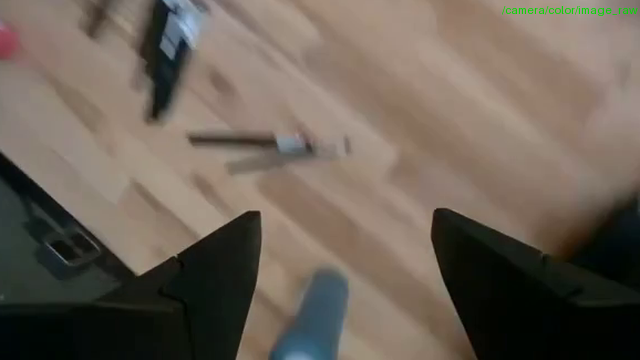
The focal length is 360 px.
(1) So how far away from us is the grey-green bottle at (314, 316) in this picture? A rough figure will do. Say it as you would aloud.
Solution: twenty-nine centimetres
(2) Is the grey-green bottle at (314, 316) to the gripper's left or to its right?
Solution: left
